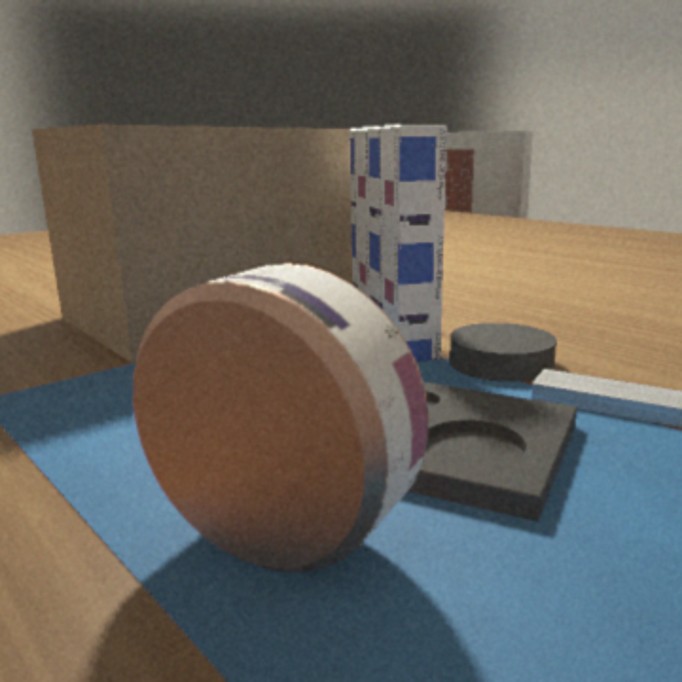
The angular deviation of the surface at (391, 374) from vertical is 28°.
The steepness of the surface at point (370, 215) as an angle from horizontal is 90°.
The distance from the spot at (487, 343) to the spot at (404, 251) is 7 centimeters.
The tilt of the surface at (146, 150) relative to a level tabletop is 90°.
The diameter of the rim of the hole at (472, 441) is 4 centimeters.
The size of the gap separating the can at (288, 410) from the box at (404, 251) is 15 centimeters.
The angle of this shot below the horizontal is 17°.
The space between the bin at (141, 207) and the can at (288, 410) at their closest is 16 centimeters.
